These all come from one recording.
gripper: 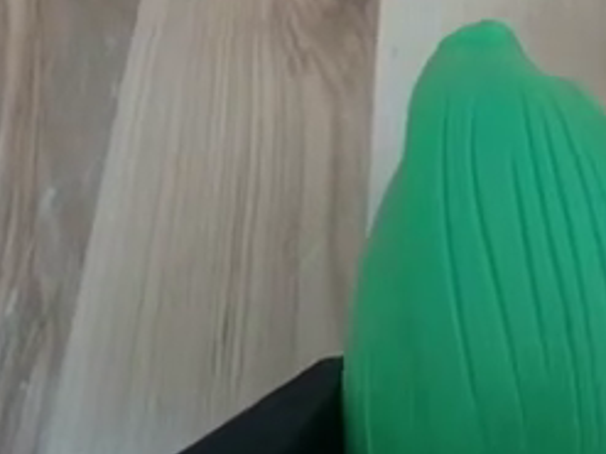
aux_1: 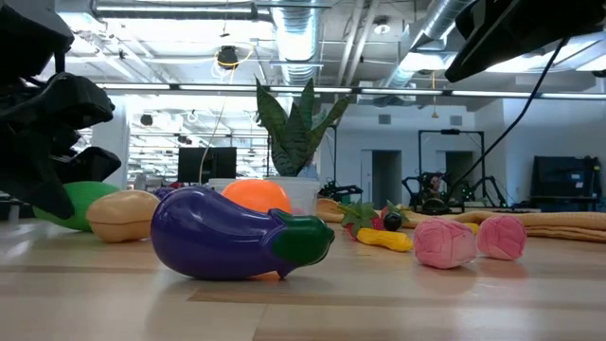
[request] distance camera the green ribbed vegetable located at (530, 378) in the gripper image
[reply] 7.7 centimetres
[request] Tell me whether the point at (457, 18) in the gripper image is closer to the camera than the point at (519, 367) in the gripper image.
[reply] no
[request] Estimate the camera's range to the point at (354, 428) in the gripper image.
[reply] 8.9 centimetres
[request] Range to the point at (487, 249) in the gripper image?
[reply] 8.5 centimetres
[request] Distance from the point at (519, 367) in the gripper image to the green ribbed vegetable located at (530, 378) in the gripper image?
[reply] 0.2 centimetres
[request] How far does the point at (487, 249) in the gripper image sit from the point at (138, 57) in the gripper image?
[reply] 8.7 centimetres
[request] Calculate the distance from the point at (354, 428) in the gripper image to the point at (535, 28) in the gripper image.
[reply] 9.3 centimetres
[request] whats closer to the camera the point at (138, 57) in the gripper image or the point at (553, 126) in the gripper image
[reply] the point at (553, 126) in the gripper image
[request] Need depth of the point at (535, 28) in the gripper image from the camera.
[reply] 14.8 centimetres
